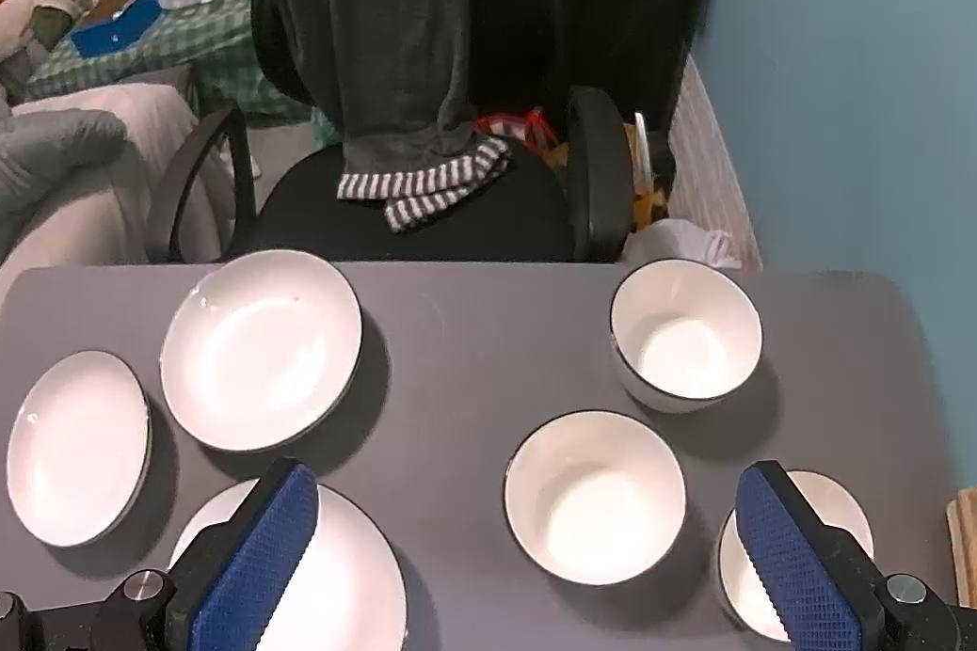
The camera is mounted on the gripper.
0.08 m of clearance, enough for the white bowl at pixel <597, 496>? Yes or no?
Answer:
no
